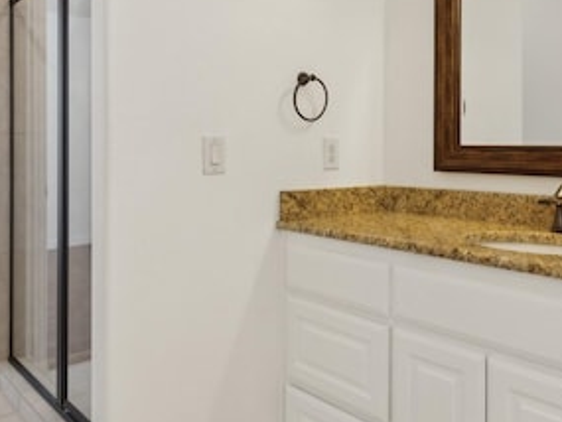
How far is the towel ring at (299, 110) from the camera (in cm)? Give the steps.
Edges: (310, 72), (310, 124)
True size ≈ 17.8 cm
Size in the image = 124 - 72 = 52 px
Focal length ≈ 590 px
Depth = focal length * true size / size in the image = 590 * 17.8 / 52 = 202.0 cm
